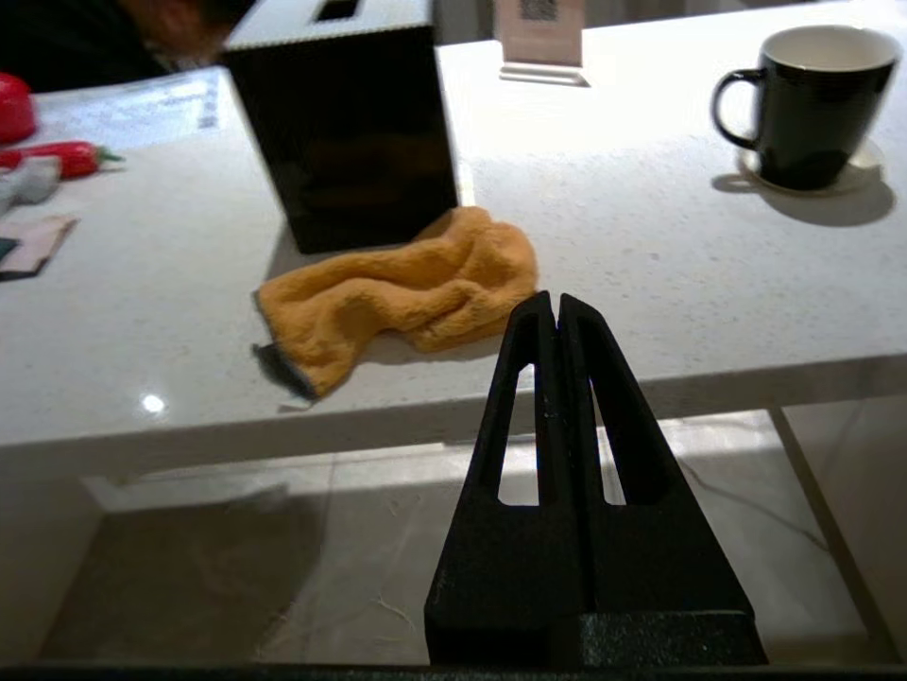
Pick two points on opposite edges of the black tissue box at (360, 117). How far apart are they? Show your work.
True size: about 12.5 cm
Edges: (254, 135), (444, 104)
Size in the image = sqrt((444 - 254)^2 + (135 - 104)^2) = 193 px
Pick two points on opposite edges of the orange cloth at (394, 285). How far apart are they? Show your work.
True size: about 6.9 cm
Edges: (381, 249), (420, 352)
Size in the image = sqrt((420 - 381)^2 + (352 - 249)^2) = 110 px
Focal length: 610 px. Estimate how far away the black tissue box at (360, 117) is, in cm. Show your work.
Depth = focal length * true size / size in the image = 610 * 12.5 / 193 = 39.5 cm
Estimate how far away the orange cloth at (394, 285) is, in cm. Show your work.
Depth = focal length * true size / size in the image = 610 * 6.9 / 110 = 38.3 cm
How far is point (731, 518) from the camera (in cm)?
117.5
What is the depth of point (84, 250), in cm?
49.8
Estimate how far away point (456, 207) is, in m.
0.451
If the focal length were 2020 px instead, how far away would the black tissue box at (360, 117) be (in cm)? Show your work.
Depth = focal length * true size / size in the image = 2020 * 12.5 / 193 = 130.8 cm
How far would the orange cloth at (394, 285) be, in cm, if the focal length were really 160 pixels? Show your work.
Depth = focal length * true size / size in the image = 160 * 6.9 / 110 = 10.0 cm
